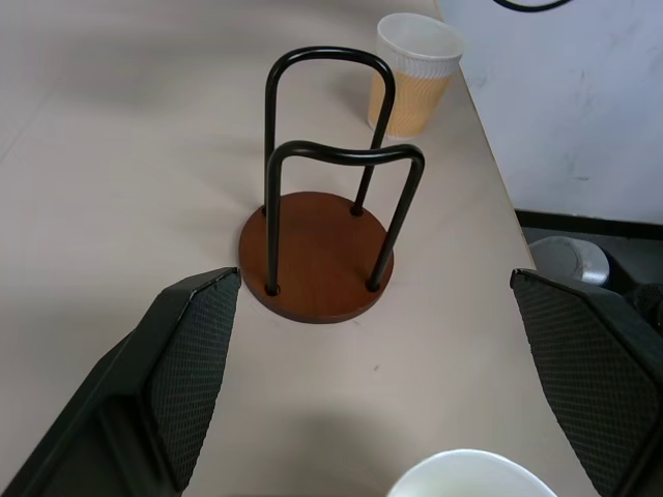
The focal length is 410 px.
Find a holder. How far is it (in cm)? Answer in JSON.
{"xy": [329, 240], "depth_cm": 28.1}
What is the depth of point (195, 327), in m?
0.075
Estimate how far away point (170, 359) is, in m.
0.065
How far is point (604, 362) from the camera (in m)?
0.069
